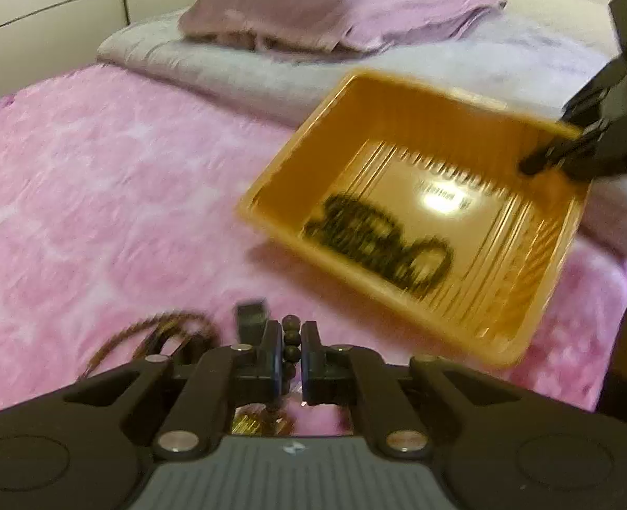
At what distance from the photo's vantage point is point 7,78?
141.7 centimetres

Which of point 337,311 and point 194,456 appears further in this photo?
point 337,311

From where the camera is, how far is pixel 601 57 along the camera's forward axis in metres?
0.660

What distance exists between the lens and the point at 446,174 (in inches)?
14.72

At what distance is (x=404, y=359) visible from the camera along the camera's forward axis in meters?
0.270

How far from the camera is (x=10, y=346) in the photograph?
0.268 metres

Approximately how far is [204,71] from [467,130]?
1.701 ft

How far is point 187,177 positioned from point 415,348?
0.362 m

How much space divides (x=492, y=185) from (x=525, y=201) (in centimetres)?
3.9

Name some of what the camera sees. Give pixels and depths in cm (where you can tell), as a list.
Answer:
- yellow plastic tray (304, 150): 37.1 cm
- folded lilac cover (329, 8): 50.5 cm
- dark bead necklace (377, 239)
- pink flowered blanket (41, 217): 42.3 cm

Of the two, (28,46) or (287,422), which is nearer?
(287,422)

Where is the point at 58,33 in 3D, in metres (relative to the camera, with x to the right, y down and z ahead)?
(-1.365, -1.181, 1.500)

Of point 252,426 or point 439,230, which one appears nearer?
point 252,426

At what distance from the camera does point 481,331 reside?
0.289m

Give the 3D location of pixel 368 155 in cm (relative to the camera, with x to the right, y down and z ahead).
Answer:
(6.1, -10.8, 41.4)

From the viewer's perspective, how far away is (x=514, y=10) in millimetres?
1079

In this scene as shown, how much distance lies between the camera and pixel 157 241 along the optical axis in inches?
15.31

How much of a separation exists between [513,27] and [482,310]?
85.1 cm
